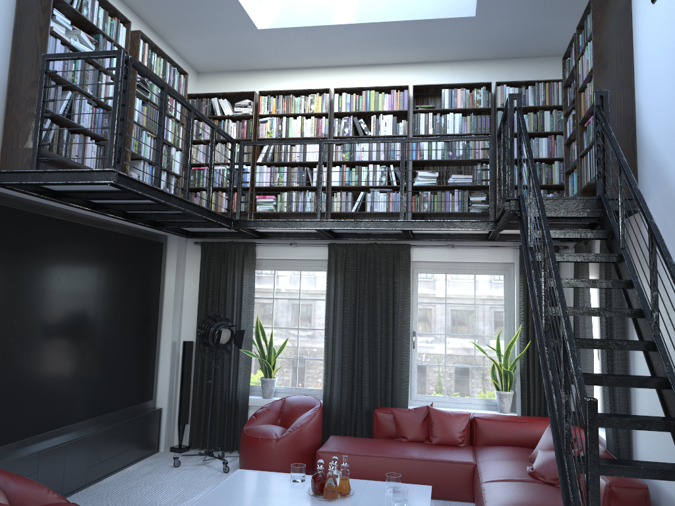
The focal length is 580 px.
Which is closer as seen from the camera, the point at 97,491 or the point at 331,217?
the point at 97,491

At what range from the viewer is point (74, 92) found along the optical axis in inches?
180

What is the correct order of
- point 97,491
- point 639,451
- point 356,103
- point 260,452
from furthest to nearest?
point 356,103 > point 260,452 > point 97,491 > point 639,451

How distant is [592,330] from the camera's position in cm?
552

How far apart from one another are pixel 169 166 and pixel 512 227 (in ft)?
11.5

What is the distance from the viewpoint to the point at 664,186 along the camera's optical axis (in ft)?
12.5

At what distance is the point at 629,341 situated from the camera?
3.16m

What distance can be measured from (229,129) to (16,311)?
3.26 m

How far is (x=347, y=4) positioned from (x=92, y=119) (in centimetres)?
281

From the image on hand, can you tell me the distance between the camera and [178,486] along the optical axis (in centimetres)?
531

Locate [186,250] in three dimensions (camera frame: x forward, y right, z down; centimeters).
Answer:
(707, -182, 25)

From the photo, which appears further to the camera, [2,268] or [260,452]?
[260,452]

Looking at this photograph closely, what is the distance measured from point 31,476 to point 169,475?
4.70ft

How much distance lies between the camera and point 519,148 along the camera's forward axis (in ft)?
14.6

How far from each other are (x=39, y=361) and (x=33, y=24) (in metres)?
2.60

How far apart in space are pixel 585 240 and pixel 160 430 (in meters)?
4.94

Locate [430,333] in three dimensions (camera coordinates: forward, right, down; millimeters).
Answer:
(6555, 1039, 1162)

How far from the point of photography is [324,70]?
23.1ft

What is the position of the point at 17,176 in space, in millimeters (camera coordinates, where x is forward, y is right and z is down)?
(3985, -2184, -364)

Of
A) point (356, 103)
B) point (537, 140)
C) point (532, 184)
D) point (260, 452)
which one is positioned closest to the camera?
point (532, 184)

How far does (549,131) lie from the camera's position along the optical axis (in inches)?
243

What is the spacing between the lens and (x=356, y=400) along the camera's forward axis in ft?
20.8

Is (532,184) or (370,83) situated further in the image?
(370,83)
